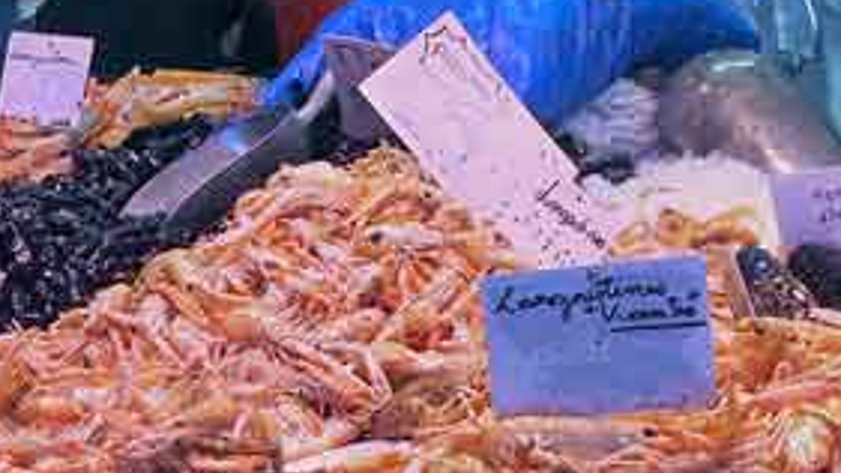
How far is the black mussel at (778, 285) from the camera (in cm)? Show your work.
Opposite edges: (739, 247), (801, 317)
True size ≈ 11.2 cm
Size in pixels = √((801 − 739)² + (317 − 247)²) = 94 px
Focal length ≈ 2210 px
Distance = focal length × true size / size in pixels = 2210 × 11.2 / 94 = 263.3 cm
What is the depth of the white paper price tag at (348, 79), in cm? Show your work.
Opposite edges: (360, 39), (358, 143)
True size ≈ 16.4 cm
Size in pixels = √((360 − 358)² + (143 − 39)²) = 104 px
Distance = focal length × true size / size in pixels = 2210 × 16.4 / 104 = 348.5 cm
